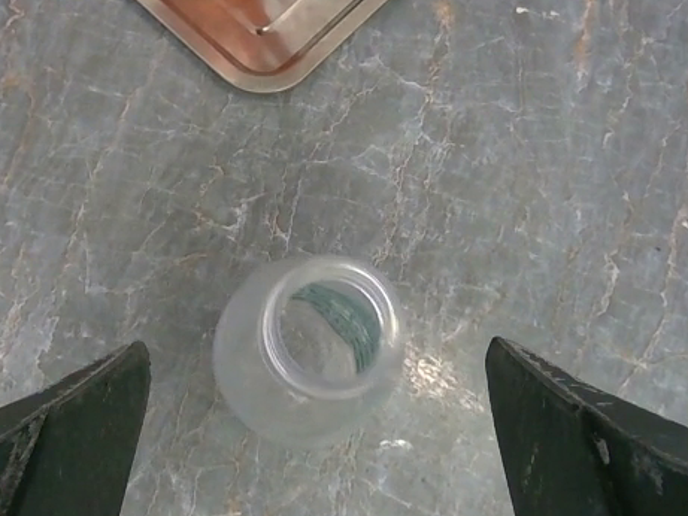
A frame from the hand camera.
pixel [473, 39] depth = 41.1cm
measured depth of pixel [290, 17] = 39.1cm
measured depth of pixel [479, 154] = 39.1cm
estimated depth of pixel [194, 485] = 31.7cm
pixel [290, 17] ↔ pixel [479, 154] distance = 15.4cm
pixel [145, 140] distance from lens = 35.9cm
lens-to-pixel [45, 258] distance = 33.3cm
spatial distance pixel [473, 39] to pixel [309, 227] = 17.9cm
